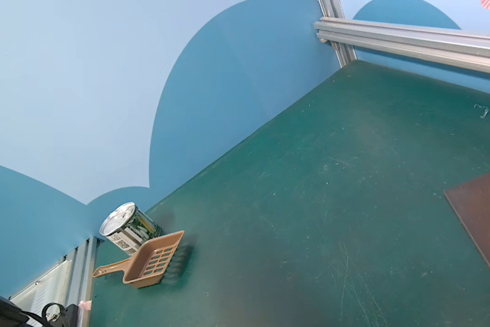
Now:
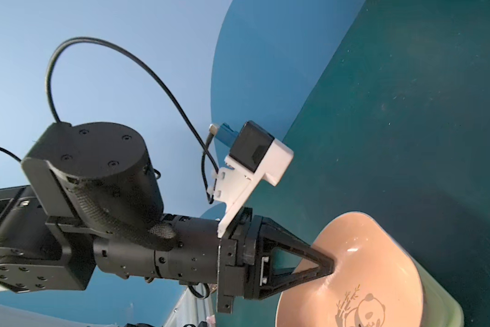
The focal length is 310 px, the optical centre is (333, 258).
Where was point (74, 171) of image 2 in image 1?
moved
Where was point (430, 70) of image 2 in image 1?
[368, 156]
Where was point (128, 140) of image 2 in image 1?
moved
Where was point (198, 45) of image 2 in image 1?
[169, 34]
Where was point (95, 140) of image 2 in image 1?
moved
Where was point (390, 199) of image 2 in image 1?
[310, 246]
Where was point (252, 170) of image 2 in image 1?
moved
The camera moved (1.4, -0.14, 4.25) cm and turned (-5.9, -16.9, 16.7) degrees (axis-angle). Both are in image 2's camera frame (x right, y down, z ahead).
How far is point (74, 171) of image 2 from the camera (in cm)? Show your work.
Same point in image 1: it moved, so can't triangulate
Estimated depth ≈ 19.1 cm
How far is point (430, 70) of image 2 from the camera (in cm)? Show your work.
Same point in image 1: (368, 156)
Lens distortion: small, but non-square pixels can throw off triangulation
Estimated depth ≈ 40.7 cm
